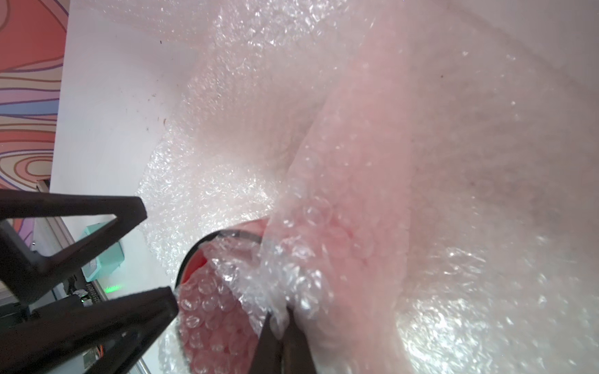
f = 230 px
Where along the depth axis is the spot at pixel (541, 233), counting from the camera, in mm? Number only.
120
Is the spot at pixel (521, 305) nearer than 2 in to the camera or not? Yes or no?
No.
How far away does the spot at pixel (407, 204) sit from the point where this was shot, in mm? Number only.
145
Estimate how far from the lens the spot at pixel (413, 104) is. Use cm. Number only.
14.0
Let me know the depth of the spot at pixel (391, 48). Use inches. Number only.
5.7
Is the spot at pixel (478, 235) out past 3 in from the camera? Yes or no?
Yes.
